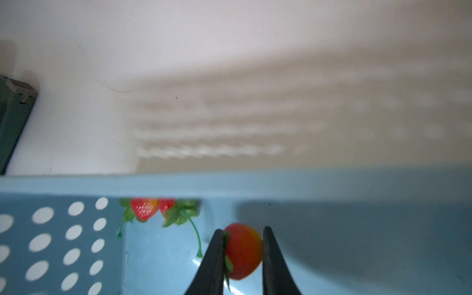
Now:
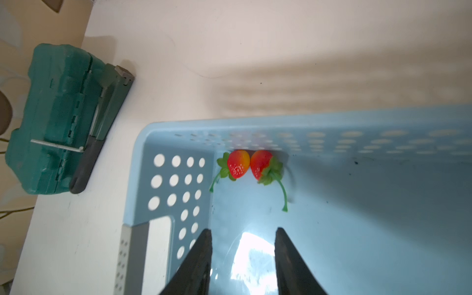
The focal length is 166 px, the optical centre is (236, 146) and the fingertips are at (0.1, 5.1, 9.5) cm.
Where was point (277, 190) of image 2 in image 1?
[192, 231]
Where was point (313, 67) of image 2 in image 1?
[231, 76]
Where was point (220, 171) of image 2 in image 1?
[124, 213]
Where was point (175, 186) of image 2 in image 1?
[44, 250]
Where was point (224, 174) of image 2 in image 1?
[129, 217]
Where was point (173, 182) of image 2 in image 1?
[40, 245]
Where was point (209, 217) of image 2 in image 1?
[122, 267]
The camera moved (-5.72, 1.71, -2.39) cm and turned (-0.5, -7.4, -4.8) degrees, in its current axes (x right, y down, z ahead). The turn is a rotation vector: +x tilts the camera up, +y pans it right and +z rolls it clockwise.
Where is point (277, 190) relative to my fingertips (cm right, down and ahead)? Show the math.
Match in image 1: (192, 231)
Lens distortion: small
With the camera's turn undone = (192, 231) rotated by (0.5, 7.4, 4.8) degrees = (208, 224)
Disparity in x = 208 - 277 = -69 px
Pixels from centre = 208 - 236 = -28 px
Depth = (focal length * move right - pixels from centre * move ahead) / disparity = (166 * (-5.72) - (-28) * (-2.39)) / (-69) = (-949.52 - 66.92) / (-69) = -1016.44 / (-69) = 14.7 cm
Right of the camera ~ 3.7 cm
Down from the camera ~ 3.7 cm
From the fingertips = (right, down, depth) - fingertips = (3.7, 3.7, 14.7) - (0.1, 5.1, 9.5) = (3.6, -1.4, 5.2) cm
If I closed now, would that point be between the fingertips? no
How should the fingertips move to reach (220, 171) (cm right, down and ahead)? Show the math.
Match in image 1: (124, 213)
Lens distortion: small
With the camera's turn undone = (124, 213) rotated by (0.5, 7.4, 4.8) degrees = (149, 198)
Disparity in x = 149 - 220 = -71 px
Pixels from centre = 149 - 236 = -87 px
Depth = (focal length * move right - pixels from centre * move ahead) / disparity = (166 * (-5.72) - (-87) * (-2.39)) / (-71) = (-949.52 - 207.93) / (-71) = -1157.45 / (-71) = 16.3 cm
Right of the camera ~ -1.5 cm
Down from the camera ~ 2.3 cm
From the fingertips = (right, down, depth) - fingertips = (-1.5, 2.3, 16.3) - (0.1, 5.1, 9.5) = (-1.6, -2.8, 6.8) cm
If I closed now, would that point be between the fingertips? no
